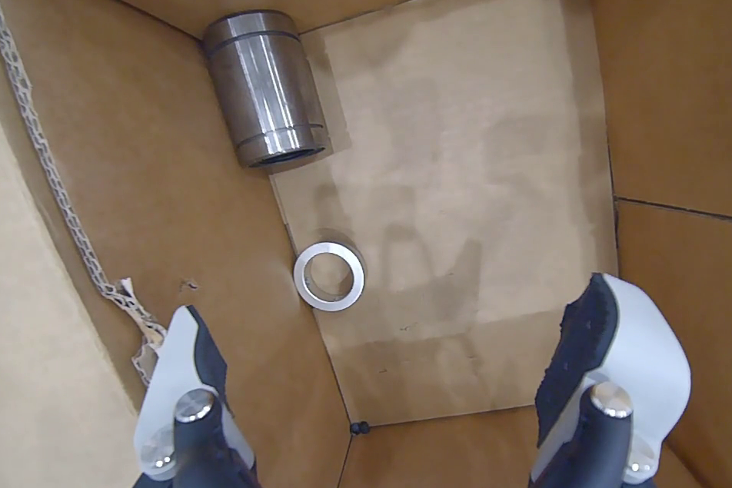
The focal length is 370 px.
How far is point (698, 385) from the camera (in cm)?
16.4
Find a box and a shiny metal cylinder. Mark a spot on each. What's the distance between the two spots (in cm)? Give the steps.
Box: at (713, 46), depth ≈ 11.6 cm
Shiny metal cylinder: at (258, 63), depth ≈ 18.0 cm
Offset across the image ≈ 18.3 cm
Depth offset = 18.0 - 11.6 = 6.4 cm
Total distance = sqrt(offset across the image^2 + depth offset^2) = sqrt(18.3^2 + 6.4^2) = 19.4 cm
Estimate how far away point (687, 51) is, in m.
0.13
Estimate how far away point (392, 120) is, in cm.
22.5
